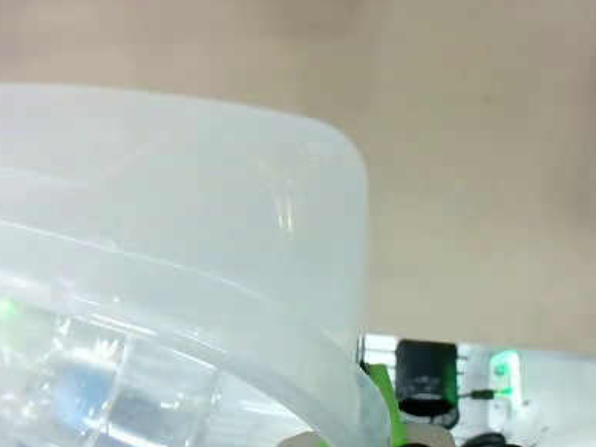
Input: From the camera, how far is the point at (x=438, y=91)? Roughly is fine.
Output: ~0.33 m
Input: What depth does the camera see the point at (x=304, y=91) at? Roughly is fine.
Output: ~0.35 m
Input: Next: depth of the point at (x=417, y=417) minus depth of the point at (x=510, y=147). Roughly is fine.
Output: ~0.27 m
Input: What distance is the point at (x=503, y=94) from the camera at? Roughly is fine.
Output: ~0.32 m
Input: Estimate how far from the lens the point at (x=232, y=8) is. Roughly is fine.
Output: ~0.32 m
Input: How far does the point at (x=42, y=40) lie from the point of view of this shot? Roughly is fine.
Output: ~0.35 m
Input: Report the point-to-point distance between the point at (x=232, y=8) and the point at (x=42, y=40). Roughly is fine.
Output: ~0.14 m
